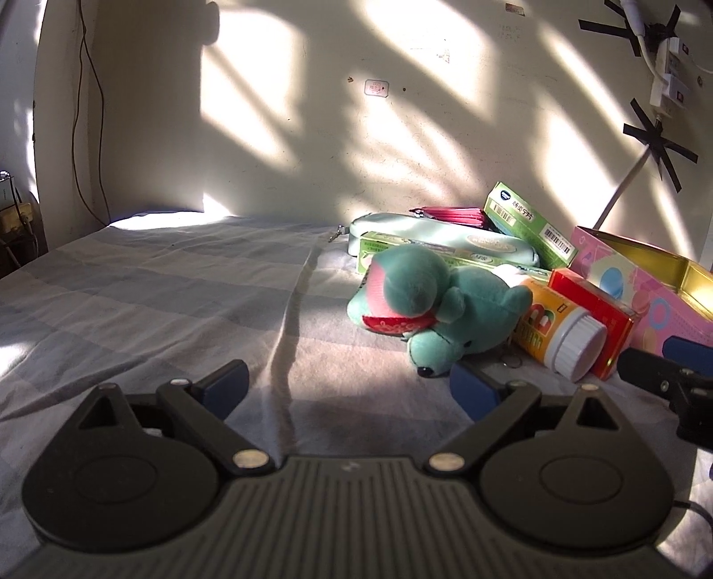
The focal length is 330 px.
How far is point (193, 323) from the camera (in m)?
0.23
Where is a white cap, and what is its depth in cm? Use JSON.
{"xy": [583, 344], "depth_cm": 17.1}
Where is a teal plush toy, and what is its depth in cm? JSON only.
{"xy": [449, 314], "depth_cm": 18.0}
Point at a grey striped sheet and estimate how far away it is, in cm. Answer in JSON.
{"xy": [137, 310], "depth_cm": 23.9}
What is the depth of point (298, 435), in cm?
15.5
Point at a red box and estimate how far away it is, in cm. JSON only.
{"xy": [620, 318], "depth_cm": 17.7}
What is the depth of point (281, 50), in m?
0.39
